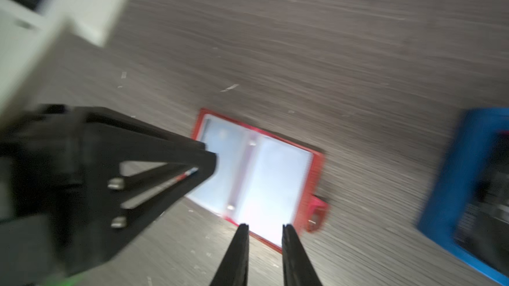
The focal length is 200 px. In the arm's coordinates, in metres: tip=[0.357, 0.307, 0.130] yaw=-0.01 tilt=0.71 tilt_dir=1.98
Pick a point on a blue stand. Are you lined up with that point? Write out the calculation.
Blue stand: pixel (470, 172)
Going straight down, the gripper lands at: (306, 194)
Error right in the picture: about 0.129 m
Error up in the picture: about 0.024 m
Picture right, in the arm's axes = (cos(yaw), sin(yaw)) = (cos(-0.01), sin(-0.01)) = (1.000, -0.010)
Picture up, in the arm's axes = (-sin(yaw), cos(yaw)) = (0.010, 1.000)
Move = error right * picture right + error up * picture up = 0.129 * (1.000, -0.010) + 0.024 * (0.010, 1.000) = (0.129, 0.023) m
Target = tip + move = (0.357, 0.307) + (0.129, 0.023) = (0.486, 0.330) m
Length of the move = sqrt(0.129^2 + 0.023^2) = 0.131 m
Lined up (within 0.02 m)? 0.131 >= 0.02, so no
